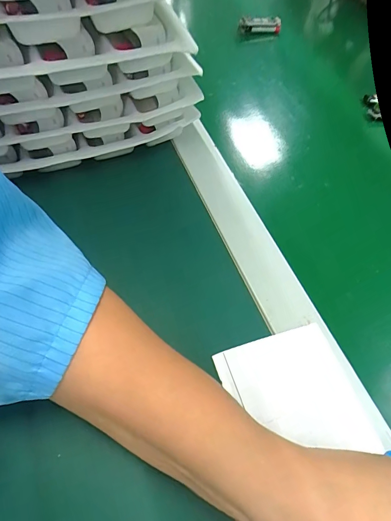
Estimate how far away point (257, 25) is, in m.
0.497
